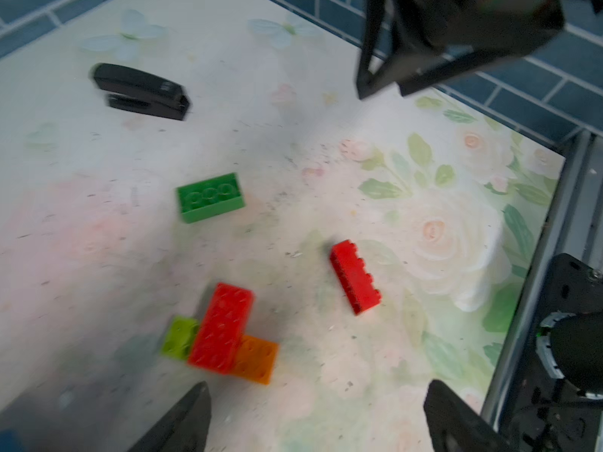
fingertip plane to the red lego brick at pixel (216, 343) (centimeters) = 8.2
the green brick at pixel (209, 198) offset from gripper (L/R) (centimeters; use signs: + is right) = -11.3
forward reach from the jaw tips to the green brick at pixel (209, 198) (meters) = 0.192
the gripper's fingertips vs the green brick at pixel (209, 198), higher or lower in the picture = lower
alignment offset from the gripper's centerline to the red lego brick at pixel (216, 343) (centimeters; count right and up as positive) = (-7.9, -6.9)
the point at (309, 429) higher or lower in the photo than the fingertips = lower
